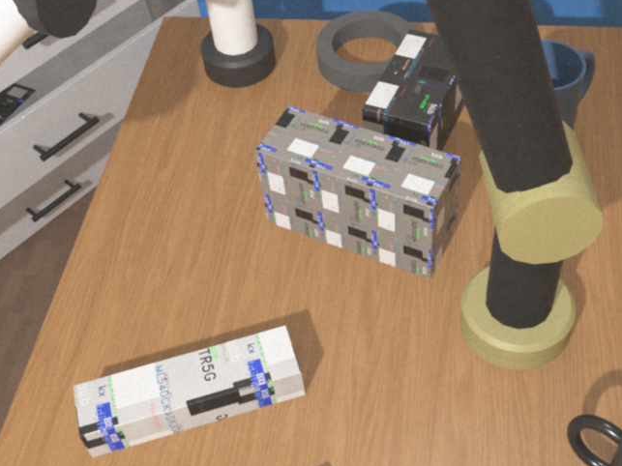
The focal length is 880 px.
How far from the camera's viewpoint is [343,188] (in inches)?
29.08

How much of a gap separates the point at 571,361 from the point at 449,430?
0.120m

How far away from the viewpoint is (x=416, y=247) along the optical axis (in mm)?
751

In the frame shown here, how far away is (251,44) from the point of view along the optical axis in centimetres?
94.3

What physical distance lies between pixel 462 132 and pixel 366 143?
0.572ft

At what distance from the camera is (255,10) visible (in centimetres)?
121.9

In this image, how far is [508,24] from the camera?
469 mm

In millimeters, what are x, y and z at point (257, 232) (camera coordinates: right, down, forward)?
(-50, 0, 827)

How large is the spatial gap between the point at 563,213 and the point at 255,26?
1.665ft

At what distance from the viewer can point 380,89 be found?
83.5 cm

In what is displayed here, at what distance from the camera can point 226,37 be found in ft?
3.036

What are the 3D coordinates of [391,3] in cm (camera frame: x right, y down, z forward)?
(10.8, -30.8, 117.8)

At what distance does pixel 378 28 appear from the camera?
3.234 ft

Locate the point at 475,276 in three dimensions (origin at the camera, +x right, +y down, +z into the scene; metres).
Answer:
(0.138, 0.037, 0.731)

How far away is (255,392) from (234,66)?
39.2 cm

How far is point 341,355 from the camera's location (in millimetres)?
734

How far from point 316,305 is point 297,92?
0.926 ft
